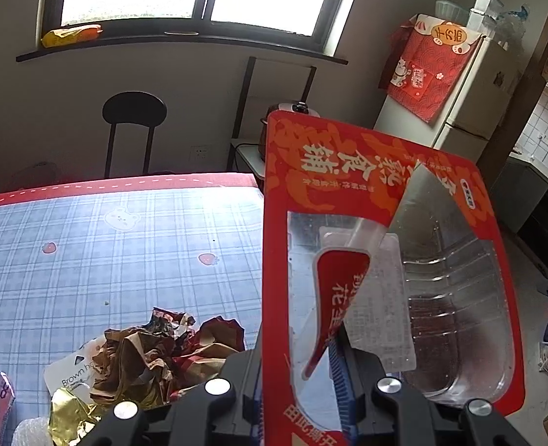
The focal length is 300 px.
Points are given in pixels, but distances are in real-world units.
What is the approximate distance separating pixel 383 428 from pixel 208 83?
1422 mm

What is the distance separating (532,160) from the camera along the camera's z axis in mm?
2306

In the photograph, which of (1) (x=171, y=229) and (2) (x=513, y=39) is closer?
(1) (x=171, y=229)

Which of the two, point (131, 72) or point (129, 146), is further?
point (129, 146)

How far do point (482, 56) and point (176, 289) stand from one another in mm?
1469

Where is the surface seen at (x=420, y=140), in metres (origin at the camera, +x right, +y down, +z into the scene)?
(0.732, -0.436, 1.371)

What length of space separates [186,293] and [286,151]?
312mm

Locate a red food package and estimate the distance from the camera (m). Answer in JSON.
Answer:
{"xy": [378, 284], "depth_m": 0.120}

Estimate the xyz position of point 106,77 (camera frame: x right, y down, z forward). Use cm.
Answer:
(-69.9, -61.6, 100.3)

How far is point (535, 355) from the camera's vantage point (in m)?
1.291

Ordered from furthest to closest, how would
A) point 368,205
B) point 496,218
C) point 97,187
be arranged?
1. point 496,218
2. point 97,187
3. point 368,205

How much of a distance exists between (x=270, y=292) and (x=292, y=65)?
59.08 inches

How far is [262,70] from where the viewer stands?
1.319 meters

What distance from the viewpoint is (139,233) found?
451 mm

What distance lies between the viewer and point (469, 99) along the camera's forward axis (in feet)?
3.650

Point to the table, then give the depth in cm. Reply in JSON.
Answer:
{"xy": [80, 255], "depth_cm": 39.0}

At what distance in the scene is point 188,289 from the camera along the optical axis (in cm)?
39.1

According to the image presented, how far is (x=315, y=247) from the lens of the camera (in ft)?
0.359

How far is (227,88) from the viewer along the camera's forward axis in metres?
1.314
